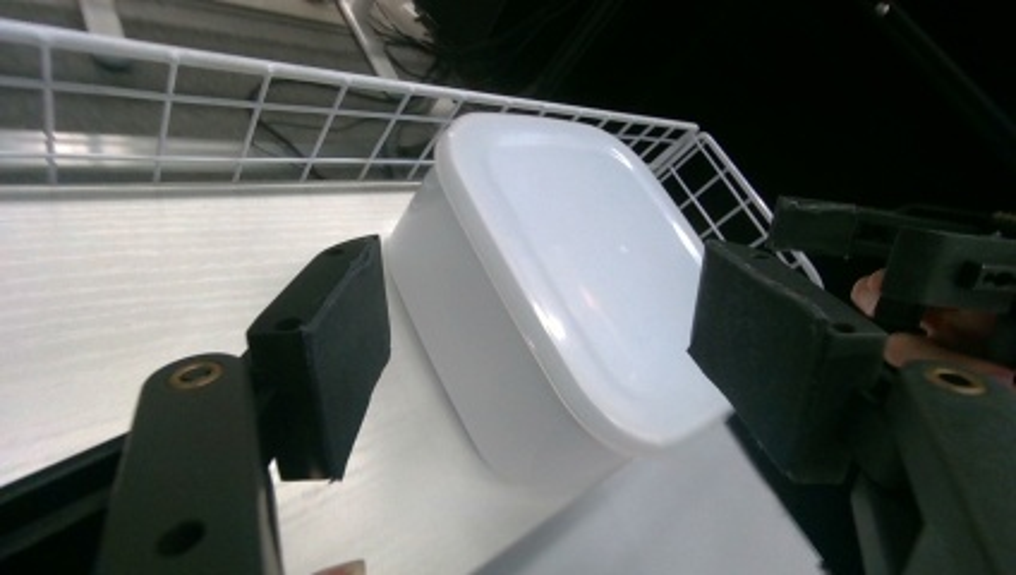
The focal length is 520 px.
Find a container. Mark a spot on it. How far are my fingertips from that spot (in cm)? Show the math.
Where the fingertips would meet: at (531, 265), depth ≈ 10.8 cm
Container: at (545, 245), depth ≈ 33.6 cm
Ahead = object depth - fingertip depth = 33.6 - 10.8 = 22.8 cm
Right of the fingertips ≈ 1.9 cm
Down from the fingertips ≈ -2.3 cm
Distance = √(ahead² + right² + down²) = √(22.8² + 1.9² + (-2.3)²) = 23.0 cm
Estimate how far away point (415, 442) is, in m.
0.375
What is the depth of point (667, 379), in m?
0.327
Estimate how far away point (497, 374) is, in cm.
36.3
